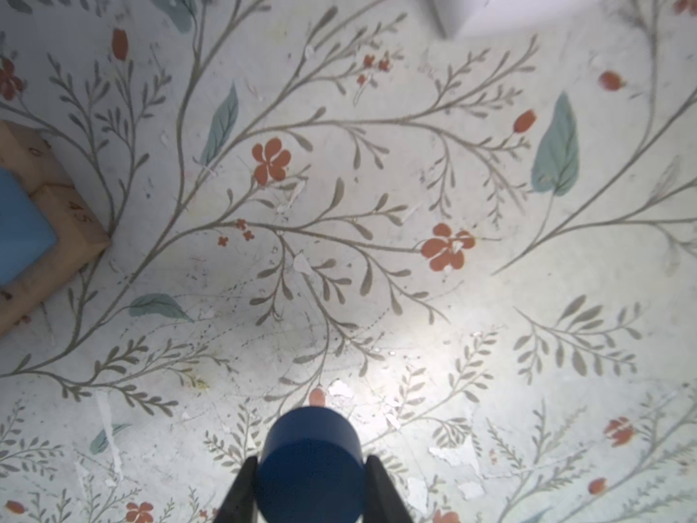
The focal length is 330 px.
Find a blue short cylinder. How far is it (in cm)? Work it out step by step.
Pixel: (311, 467)
Endpoints: (256, 474), (363, 474)
Apparent span = 363 - 256 = 107 px
True span ≈ 2.8 cm
Depth = focal length * true span / apparent span = 330 * 2.8 / 107 = 8.6 cm
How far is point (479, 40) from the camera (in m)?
0.115
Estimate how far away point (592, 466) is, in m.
0.140
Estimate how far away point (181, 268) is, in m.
0.135
